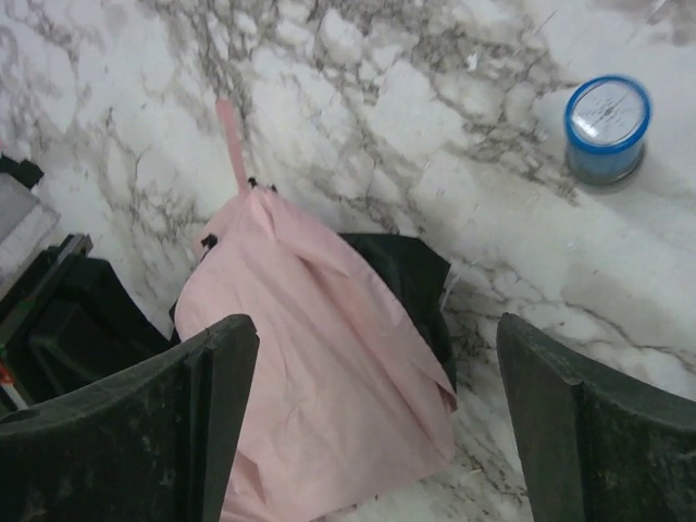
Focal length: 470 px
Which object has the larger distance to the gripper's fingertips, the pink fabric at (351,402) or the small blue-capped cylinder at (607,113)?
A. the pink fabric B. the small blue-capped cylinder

B.

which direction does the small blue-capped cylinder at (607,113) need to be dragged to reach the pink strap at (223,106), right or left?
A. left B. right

A.

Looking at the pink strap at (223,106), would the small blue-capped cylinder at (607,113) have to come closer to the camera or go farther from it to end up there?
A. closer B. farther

B.

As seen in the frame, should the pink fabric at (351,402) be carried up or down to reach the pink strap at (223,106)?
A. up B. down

A.

